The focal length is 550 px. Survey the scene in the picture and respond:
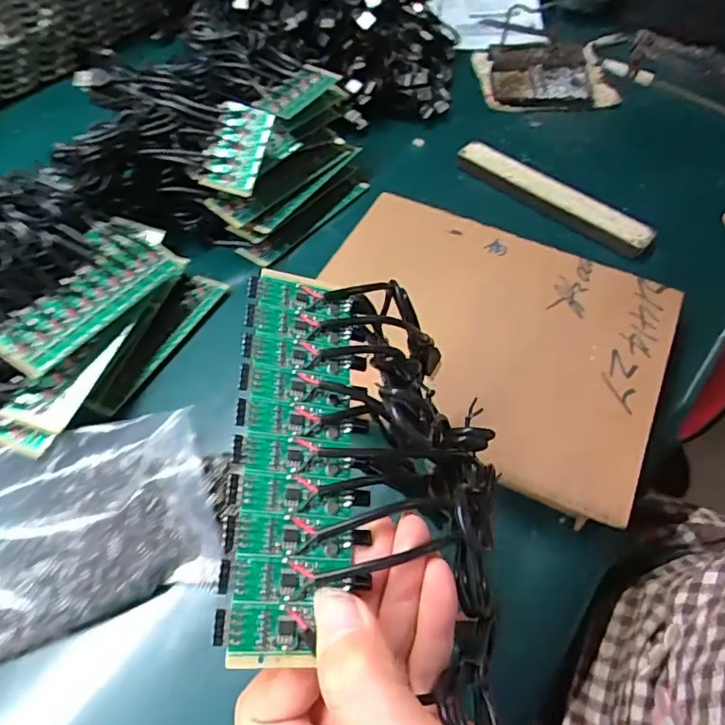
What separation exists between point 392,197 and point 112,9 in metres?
0.49

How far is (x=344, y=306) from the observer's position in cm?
23.1

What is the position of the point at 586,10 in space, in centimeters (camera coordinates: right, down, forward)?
(29.2, -45.9, 72.2)

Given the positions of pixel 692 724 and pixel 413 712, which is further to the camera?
pixel 692 724

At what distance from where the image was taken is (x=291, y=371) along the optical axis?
0.680 ft

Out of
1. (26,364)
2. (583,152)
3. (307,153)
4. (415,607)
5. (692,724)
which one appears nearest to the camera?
(415,607)

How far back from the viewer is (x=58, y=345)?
357mm

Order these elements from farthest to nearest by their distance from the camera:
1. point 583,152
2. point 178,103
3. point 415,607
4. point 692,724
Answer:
point 583,152, point 178,103, point 692,724, point 415,607

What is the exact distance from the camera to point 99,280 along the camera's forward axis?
1.299 feet

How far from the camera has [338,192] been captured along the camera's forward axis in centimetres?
54.0

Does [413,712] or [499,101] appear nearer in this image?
[413,712]

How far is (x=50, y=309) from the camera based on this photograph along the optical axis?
367 millimetres

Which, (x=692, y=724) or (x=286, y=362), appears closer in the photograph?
(x=286, y=362)

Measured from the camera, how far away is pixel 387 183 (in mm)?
563

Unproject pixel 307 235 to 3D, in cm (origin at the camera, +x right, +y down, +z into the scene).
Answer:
(-5.1, -11.8, 51.5)

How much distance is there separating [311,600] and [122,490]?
0.746 ft

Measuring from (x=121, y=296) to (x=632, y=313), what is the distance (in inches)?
14.97

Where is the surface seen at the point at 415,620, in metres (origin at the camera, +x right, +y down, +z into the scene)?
(0.018, 0.086, 0.184)

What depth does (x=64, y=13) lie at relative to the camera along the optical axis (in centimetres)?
65.2

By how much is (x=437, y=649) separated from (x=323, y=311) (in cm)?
13.0

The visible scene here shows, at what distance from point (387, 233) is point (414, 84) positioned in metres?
0.24

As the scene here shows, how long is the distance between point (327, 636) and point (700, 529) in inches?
15.86

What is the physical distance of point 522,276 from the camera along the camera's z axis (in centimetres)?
44.5
